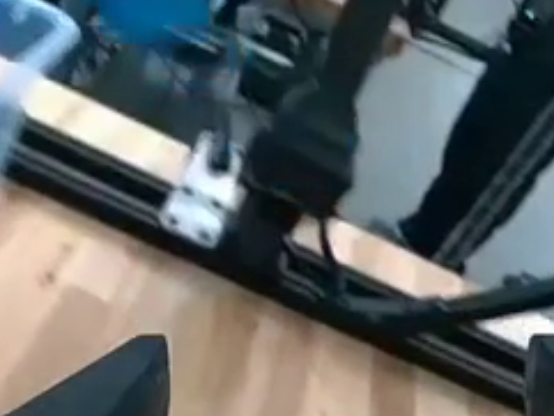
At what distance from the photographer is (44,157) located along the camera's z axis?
2.198 ft

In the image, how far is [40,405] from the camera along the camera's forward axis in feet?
0.260

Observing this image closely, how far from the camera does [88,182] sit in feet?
2.141

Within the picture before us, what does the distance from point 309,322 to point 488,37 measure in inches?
52.90

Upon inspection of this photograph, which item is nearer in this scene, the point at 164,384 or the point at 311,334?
the point at 164,384

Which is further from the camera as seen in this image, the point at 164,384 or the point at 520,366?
the point at 520,366

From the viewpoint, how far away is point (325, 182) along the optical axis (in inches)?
23.53

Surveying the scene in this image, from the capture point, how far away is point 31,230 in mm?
593

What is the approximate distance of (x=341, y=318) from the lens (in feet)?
2.152

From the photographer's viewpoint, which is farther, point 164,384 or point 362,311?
point 362,311

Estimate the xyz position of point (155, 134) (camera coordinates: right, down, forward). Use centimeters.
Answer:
(-12.7, -7.6, 78.3)

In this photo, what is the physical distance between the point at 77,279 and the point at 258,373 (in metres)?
0.157

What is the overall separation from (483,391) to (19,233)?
1.400ft

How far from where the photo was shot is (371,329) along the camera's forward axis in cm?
65.7

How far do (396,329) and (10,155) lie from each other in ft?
1.195

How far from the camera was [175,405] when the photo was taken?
0.513m

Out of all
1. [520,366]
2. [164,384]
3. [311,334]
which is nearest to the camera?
[164,384]

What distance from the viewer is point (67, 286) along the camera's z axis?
0.561 meters

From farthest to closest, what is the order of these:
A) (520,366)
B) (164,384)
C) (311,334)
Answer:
(520,366)
(311,334)
(164,384)

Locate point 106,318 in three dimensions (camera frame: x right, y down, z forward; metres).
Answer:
(-0.126, 0.082, 0.551)

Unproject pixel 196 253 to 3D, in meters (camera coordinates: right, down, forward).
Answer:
(-0.069, 0.040, 0.646)

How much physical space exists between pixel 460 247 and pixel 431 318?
5.982 feet

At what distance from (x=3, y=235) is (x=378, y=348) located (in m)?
0.330
